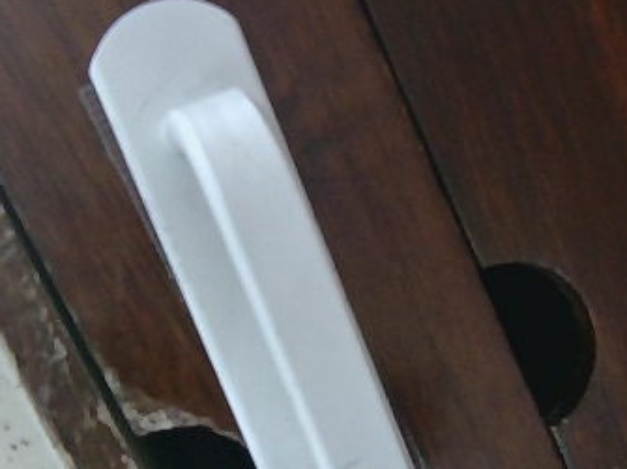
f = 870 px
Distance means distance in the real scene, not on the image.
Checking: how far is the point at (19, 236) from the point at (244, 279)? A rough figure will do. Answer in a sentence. As the crow flies, the point at (19, 236) to the point at (244, 279) is 50 mm.
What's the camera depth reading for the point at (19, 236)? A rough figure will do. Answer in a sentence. Relative to the camera, the point at (19, 236) sits at a depth of 174 mm.
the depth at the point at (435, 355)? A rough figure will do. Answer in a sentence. The picture puts the point at (435, 355) at a depth of 187 mm.
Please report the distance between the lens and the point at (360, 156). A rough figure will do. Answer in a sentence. The estimated depth of the point at (360, 156) from the camera is 184 mm.
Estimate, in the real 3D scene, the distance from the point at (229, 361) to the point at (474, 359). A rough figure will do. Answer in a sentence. Taking depth into account, the point at (229, 361) and the point at (474, 359) are 56 mm apart.
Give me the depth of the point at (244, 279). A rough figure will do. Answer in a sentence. Seen from the camera, the point at (244, 279) lies at a depth of 155 mm.
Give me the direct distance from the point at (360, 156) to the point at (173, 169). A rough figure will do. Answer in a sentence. The distance of the point at (360, 156) from the point at (173, 169) is about 41 mm.
